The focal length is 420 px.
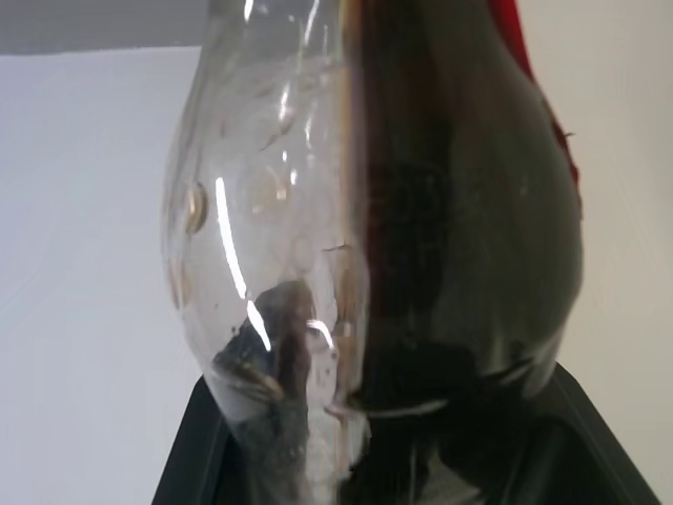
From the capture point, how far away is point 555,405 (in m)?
0.07

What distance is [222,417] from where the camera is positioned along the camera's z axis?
0.215 ft

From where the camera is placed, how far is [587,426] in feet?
0.22

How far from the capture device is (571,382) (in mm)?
80

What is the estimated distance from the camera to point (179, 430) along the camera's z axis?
0.208 ft

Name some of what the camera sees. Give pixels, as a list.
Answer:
- bottle [421, 210]

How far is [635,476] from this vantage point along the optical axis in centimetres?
6.5
